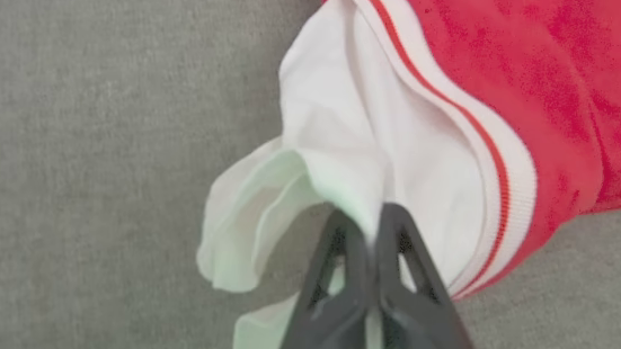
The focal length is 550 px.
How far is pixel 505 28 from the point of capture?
0.580ft

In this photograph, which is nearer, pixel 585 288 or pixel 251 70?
pixel 585 288

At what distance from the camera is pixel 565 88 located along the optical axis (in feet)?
0.556

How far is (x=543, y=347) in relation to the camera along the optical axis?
17.2 centimetres

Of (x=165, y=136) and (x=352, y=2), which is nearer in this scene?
(x=352, y=2)

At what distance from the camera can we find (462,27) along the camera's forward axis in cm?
17.7

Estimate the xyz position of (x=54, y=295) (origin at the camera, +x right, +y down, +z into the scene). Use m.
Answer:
(-0.078, 0.038, 0.179)

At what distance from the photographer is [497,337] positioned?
173 millimetres

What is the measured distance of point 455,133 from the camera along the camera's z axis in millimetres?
153

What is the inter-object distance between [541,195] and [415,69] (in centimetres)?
5.3

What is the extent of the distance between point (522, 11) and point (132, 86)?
0.145 metres

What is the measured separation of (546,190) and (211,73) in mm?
131

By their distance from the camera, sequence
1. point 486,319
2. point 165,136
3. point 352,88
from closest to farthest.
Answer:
point 352,88, point 486,319, point 165,136

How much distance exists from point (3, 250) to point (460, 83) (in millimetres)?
153

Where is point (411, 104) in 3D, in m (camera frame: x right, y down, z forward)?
(0.030, -0.020, 0.158)

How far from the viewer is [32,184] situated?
19.6 cm

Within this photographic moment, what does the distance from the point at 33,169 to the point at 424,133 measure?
0.134 meters

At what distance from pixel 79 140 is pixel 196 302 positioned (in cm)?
7.4

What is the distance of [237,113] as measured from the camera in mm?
208

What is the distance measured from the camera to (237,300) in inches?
6.98

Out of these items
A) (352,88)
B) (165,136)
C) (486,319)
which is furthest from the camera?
(165,136)

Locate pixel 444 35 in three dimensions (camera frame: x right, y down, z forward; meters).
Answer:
(0.044, -0.045, 0.175)

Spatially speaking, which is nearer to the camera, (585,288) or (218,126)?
(585,288)
